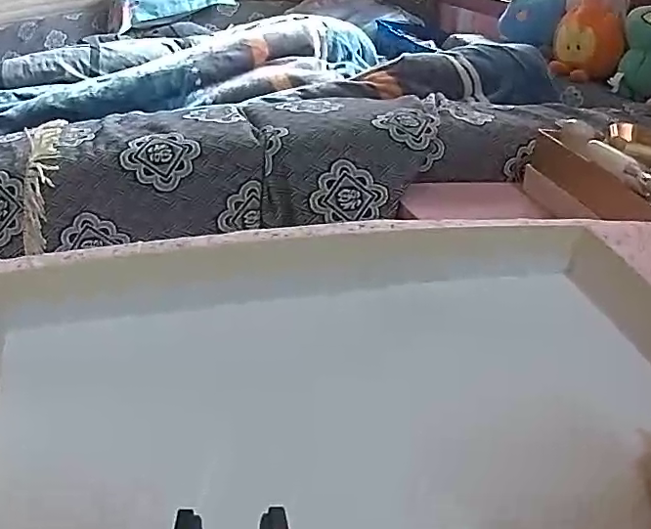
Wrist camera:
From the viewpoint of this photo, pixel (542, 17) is 129.3 cm away.
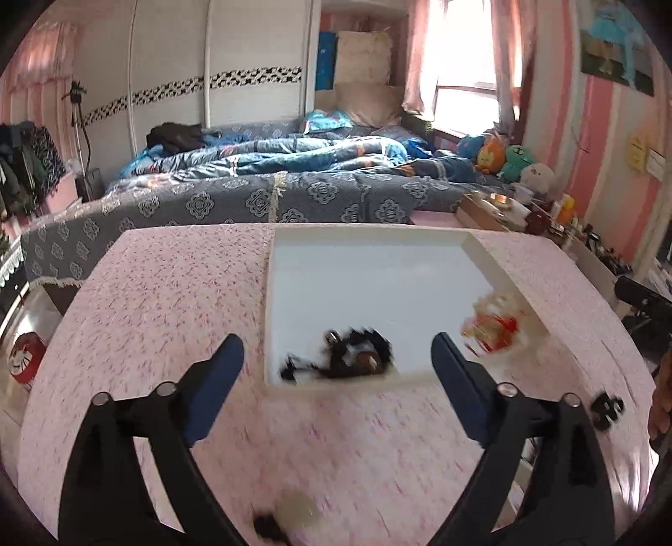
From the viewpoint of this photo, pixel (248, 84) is 191.5 cm away.
